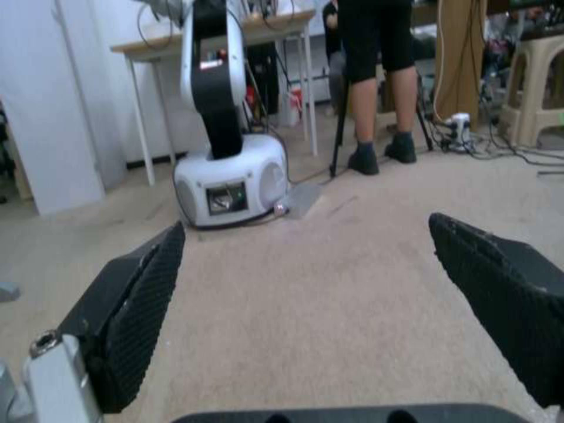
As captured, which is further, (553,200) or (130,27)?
(130,27)

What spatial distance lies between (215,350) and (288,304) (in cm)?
22.2

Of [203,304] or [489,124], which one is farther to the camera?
[489,124]

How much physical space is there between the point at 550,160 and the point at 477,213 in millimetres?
678

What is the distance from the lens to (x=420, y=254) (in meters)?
0.933

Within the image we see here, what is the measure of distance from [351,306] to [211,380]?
1.267 feet

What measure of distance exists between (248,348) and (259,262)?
1.086 feet

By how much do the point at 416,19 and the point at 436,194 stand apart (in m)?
1.502

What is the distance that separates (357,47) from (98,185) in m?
1.695

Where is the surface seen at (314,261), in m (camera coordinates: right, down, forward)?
(0.113, 0.121, 0.983)

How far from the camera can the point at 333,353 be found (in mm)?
664

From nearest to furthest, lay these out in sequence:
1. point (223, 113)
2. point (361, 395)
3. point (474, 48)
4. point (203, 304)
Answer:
point (361, 395) < point (203, 304) < point (223, 113) < point (474, 48)

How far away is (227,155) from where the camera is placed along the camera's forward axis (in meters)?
1.315

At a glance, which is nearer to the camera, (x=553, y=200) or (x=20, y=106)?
(x=553, y=200)

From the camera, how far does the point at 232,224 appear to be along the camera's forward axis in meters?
1.270

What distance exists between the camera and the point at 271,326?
0.765 m

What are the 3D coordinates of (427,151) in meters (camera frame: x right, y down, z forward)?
(0.893, -0.284, 1.737)

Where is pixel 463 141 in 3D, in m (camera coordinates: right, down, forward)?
(1.068, -0.319, 1.657)

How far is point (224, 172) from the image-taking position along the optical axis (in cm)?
115.6

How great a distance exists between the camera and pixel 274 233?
1.168m

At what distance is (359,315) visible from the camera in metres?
0.752

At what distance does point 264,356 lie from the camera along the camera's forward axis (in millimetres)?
689

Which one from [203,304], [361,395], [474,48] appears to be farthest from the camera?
[474,48]
